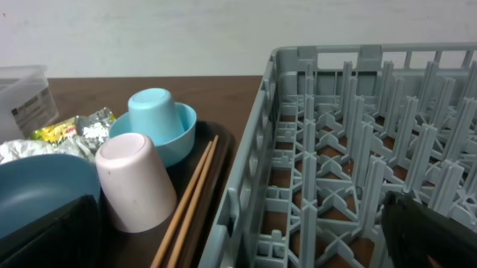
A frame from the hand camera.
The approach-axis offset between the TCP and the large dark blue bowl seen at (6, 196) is 18.9 centimetres.
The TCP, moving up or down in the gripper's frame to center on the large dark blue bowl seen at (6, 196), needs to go 15.5 centimetres down.
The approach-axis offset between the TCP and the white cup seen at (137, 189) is 14.4 centimetres.
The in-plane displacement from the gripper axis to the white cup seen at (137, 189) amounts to 9.2 centimetres left and 10.5 centimetres down.
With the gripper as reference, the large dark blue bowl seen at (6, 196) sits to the left.
